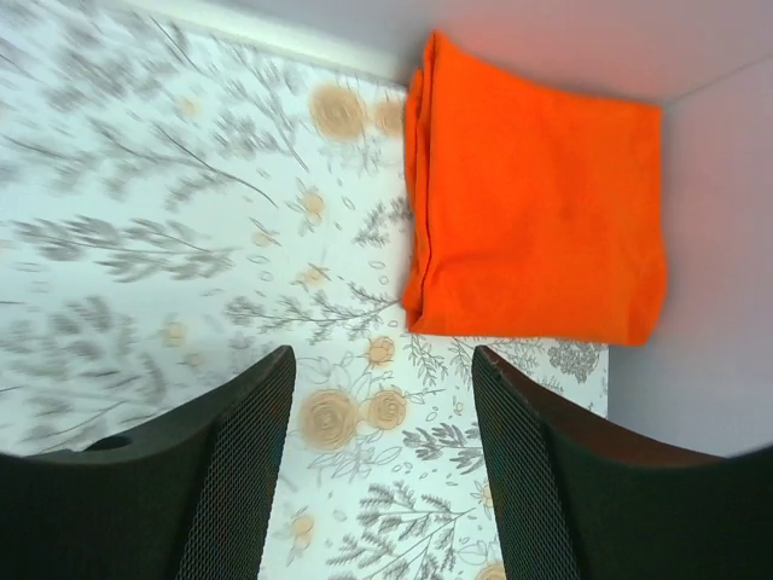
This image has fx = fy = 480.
<question>How far to go forward till I'm level with the orange cloth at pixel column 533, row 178 in inches? Digits only.</question>
<answer>8</answer>
<question>How far do I need to slide sideways to line up with the orange cloth in inches? Digits only. Use signs: + is right.</question>
<answer>+4</answer>
